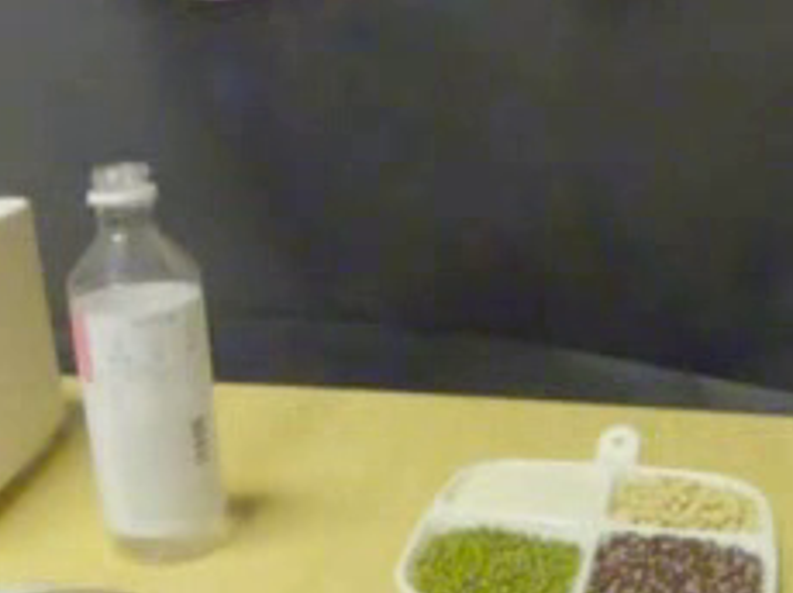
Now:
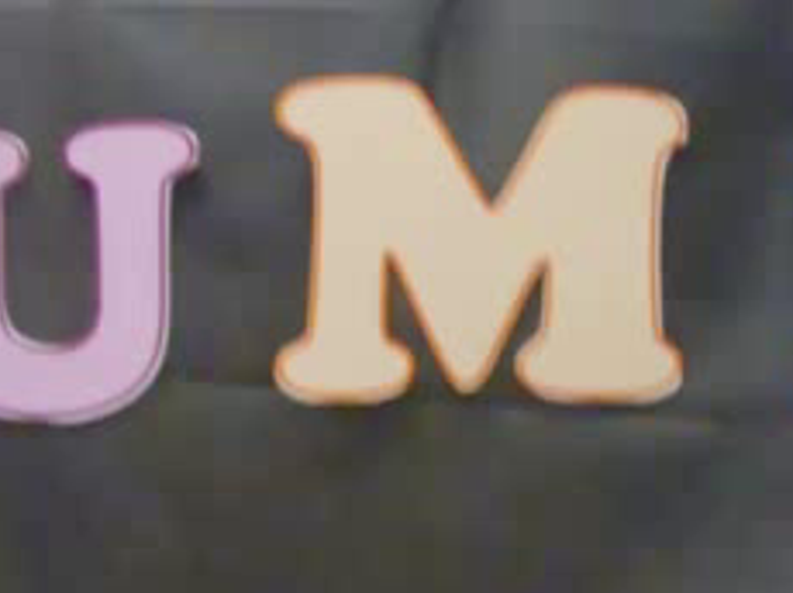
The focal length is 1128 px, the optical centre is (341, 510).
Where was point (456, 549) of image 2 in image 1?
[775, 119]
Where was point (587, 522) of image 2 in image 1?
out of view
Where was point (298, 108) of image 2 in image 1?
out of view
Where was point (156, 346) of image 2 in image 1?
out of view
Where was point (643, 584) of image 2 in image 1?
out of view
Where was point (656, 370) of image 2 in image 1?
out of view
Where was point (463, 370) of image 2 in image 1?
out of view
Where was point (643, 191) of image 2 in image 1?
out of view
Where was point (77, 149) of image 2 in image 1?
out of view
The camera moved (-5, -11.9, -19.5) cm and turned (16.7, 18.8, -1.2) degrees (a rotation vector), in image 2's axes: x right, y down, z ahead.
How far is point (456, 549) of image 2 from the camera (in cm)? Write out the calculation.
Match in image 1: (775, 119)
Lens distortion: too large to triangulate
Estimated depth ≈ 97.5 cm
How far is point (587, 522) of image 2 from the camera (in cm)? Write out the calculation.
Match in image 1: out of view, so can't triangulate
Estimated depth ≈ 96.4 cm
